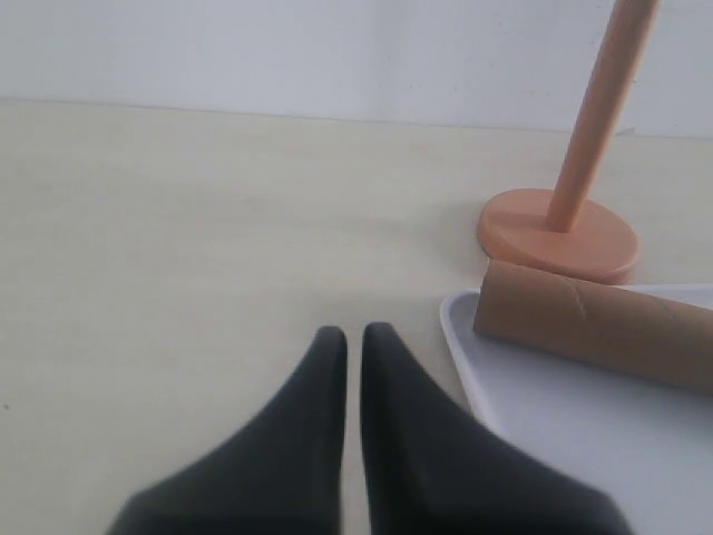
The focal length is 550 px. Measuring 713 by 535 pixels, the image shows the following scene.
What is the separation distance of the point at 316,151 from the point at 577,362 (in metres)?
0.359

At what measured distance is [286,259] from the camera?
43.9cm

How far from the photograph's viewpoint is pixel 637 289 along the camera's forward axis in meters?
0.424

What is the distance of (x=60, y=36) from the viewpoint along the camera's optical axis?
0.620 metres

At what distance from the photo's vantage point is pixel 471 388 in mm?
334

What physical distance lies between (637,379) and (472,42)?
415 millimetres

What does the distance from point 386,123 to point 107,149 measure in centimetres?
32.0

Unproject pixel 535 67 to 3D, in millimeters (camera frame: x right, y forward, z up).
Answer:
(209, 639, 203)

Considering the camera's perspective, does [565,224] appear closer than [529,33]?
Yes

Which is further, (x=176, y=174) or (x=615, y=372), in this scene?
(x=176, y=174)

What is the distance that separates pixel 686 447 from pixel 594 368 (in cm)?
6.5

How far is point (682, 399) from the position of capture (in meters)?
0.341

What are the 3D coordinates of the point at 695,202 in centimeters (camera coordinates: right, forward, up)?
(34.3, 55.7, 4.1)

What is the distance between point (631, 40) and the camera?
1.190 ft

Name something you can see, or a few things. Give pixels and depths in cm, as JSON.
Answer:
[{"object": "tube", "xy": [591, 324], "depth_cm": 33.2}, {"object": "holder", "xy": [557, 234], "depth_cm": 45.5}, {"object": "tray", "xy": [524, 412], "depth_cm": 32.5}]

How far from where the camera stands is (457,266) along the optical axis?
443 millimetres

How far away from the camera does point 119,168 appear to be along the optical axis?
54.6cm

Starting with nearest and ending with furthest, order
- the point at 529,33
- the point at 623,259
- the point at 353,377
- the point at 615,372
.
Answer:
the point at 353,377, the point at 615,372, the point at 623,259, the point at 529,33
